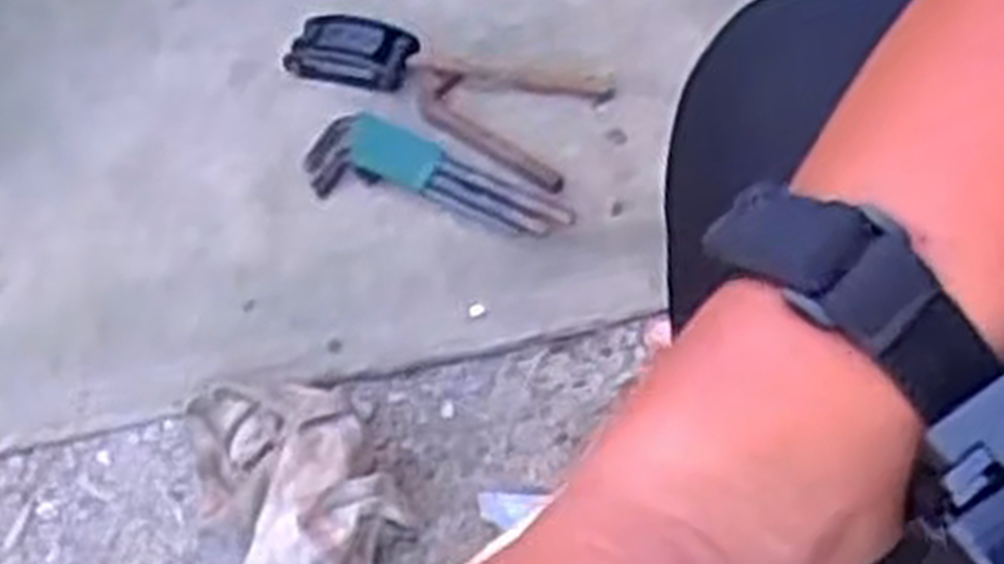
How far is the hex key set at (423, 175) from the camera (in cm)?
99.5
